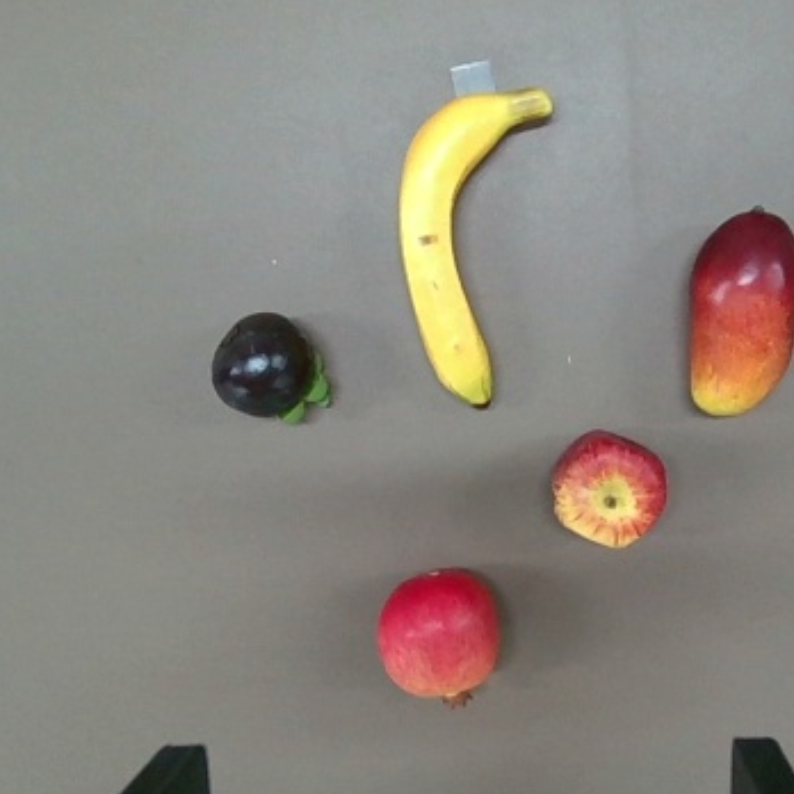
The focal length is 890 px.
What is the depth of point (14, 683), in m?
0.608
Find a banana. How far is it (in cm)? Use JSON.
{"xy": [462, 133], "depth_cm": 50.6}
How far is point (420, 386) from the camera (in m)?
0.567
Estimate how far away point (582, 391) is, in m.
0.567
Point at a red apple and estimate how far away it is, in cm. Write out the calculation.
Location: (608, 480)
Edges: (556, 463), (658, 514)
Size in pixels = √((658 − 556)² + (514 − 463)²) = 114 px
Physical size ≈ 6.7 cm
Distance = focal length × physical size / size in pixels = 890 × 6.7 / 114 = 52.3 cm
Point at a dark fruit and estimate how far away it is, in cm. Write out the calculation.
Location: (263, 366)
Edges: (238, 323), (296, 422)
Size in pixels = √((296 − 238)² + (422 − 323)²) = 115 px
Physical size ≈ 6.9 cm
Distance = focal length × physical size / size in pixels = 890 × 6.9 / 115 = 53.4 cm
